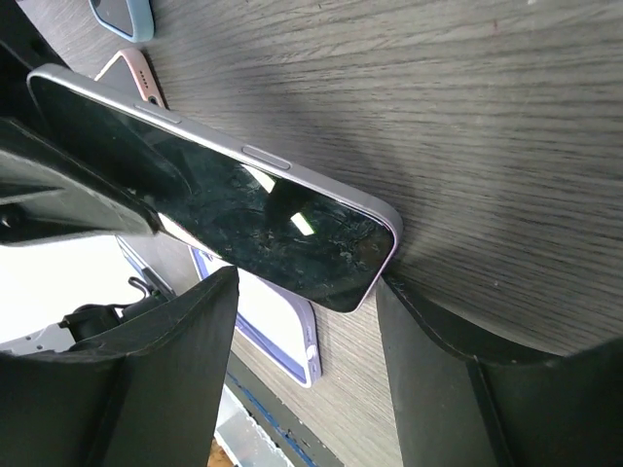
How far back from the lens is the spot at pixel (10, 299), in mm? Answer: The depth is 712 millimeters.
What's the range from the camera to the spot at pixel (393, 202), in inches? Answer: About 5.1 inches from the camera.
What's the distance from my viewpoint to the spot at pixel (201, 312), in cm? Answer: Looks like 10.0 centimeters.
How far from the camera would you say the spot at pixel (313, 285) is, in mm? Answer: The depth is 151 millimeters.
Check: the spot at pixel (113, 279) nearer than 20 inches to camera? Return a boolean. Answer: False
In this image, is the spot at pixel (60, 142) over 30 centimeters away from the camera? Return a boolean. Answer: False
